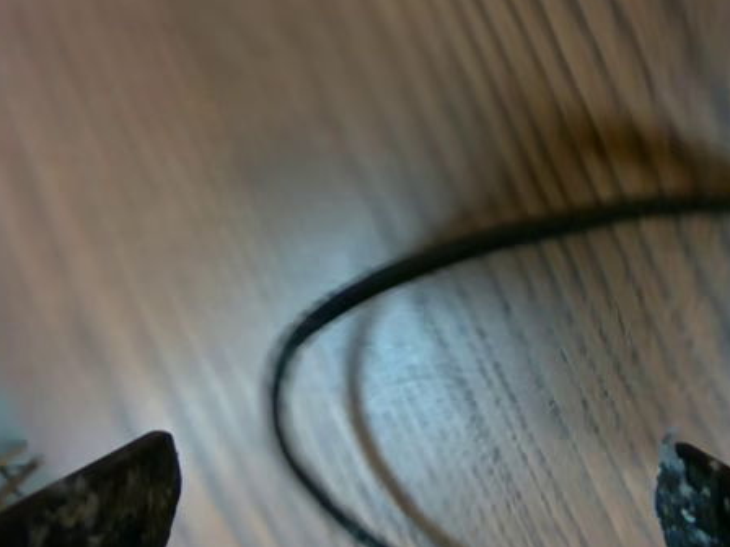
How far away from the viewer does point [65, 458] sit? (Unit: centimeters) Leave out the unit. 21.0
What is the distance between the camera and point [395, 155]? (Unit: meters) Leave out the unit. 0.119
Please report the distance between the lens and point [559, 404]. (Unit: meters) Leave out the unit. 0.119
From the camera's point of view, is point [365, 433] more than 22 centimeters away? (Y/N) N
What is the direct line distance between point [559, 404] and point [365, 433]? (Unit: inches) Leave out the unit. 2.1
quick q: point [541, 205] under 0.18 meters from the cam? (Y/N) Y
